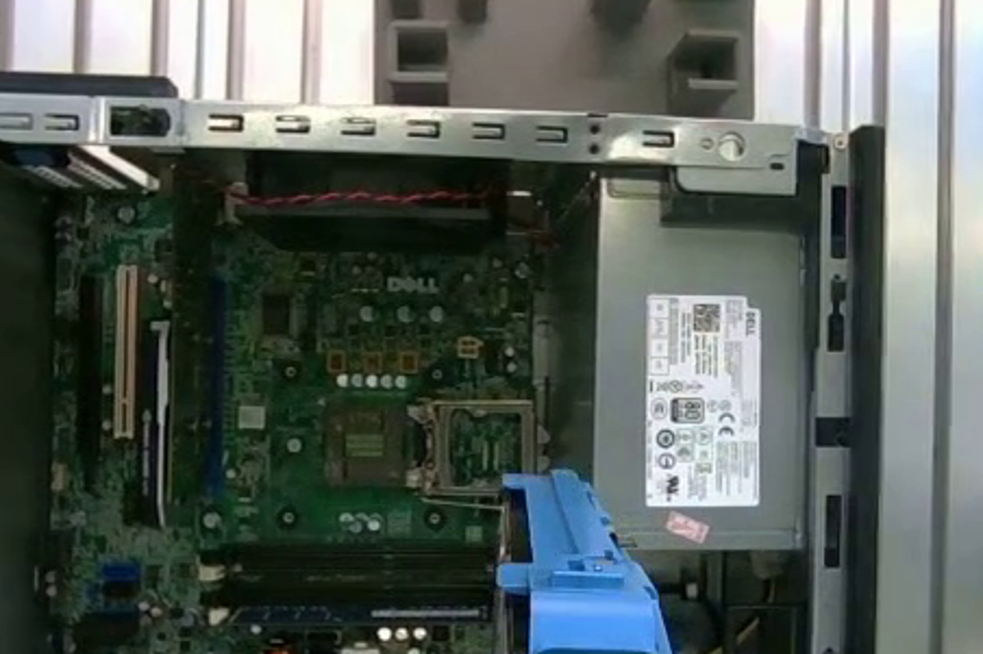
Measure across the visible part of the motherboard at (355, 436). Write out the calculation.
Physical size ≈ 24.4 cm
Opposite edges: (55, 423), (537, 444)
Apparent size = sqrt((537 - 55)^2 + (444 - 423)^2) = 482 px
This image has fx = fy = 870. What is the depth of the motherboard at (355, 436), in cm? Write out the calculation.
Depth = focal length * physical size / apparent size = 870 * 24.4 / 482 = 44.0 cm
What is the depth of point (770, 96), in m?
0.483
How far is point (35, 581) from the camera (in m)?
0.414
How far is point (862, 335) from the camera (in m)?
0.308
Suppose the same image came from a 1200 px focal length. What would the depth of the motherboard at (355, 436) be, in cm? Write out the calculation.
Depth = focal length * physical size / apparent size = 1200 * 24.4 / 482 = 60.7 cm
